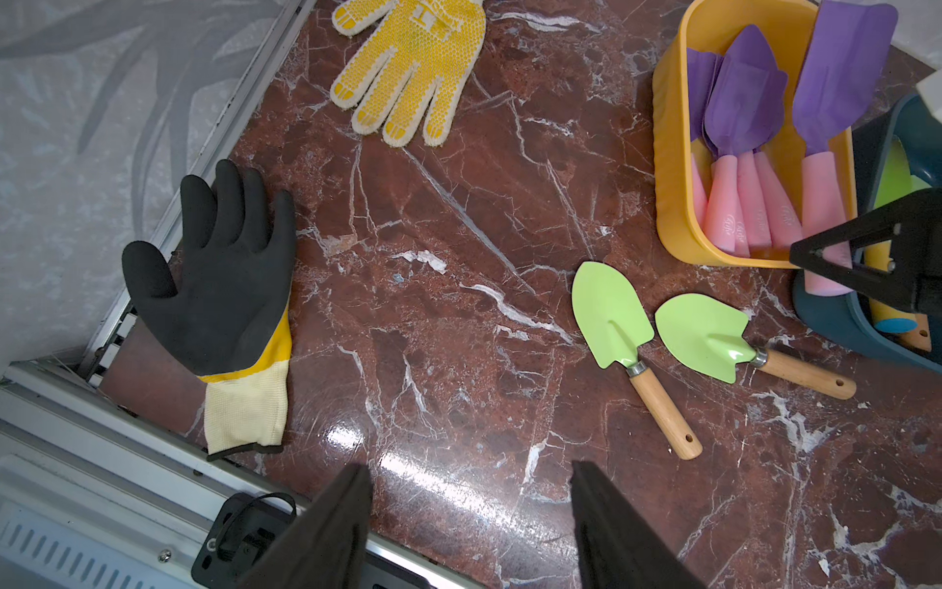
Seen from the reverse side of a transparent slide of this photo, which side of the purple shovel seen at (851, 35) is the yellow dotted glove seen at (413, 64) on: right or left?

right

If you listed the objects in the order a Hebrew reader scans a line, which comes first, the yellow dotted glove seen at (413, 64) or the purple shovel seen at (851, 35)?

the purple shovel

